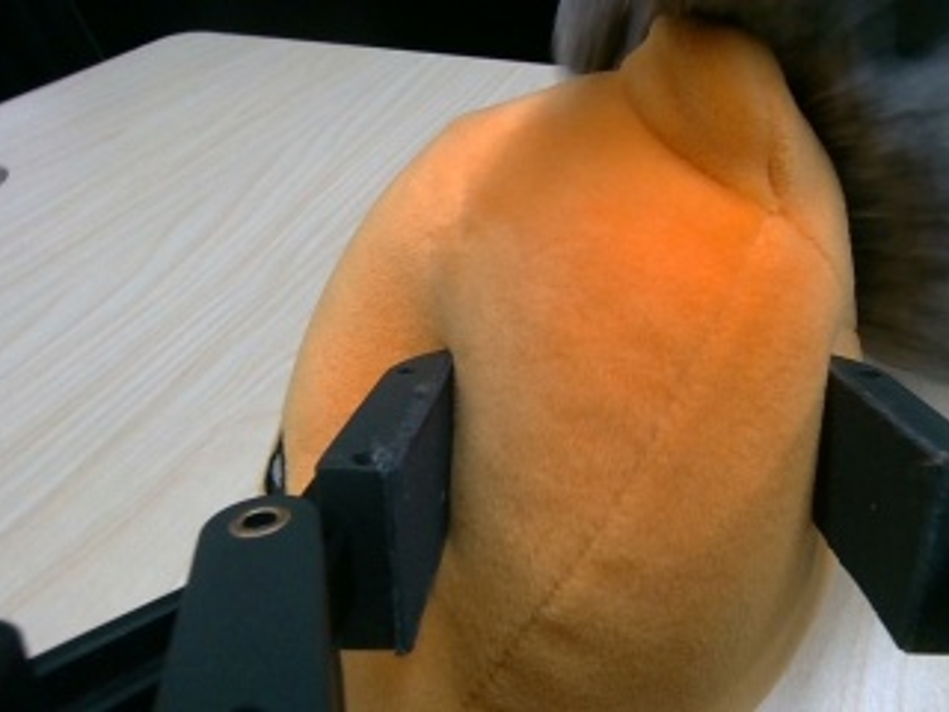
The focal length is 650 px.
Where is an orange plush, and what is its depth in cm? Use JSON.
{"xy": [600, 244], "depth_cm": 8.9}
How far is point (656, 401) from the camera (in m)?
0.083
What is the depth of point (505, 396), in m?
0.089
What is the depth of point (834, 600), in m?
0.165
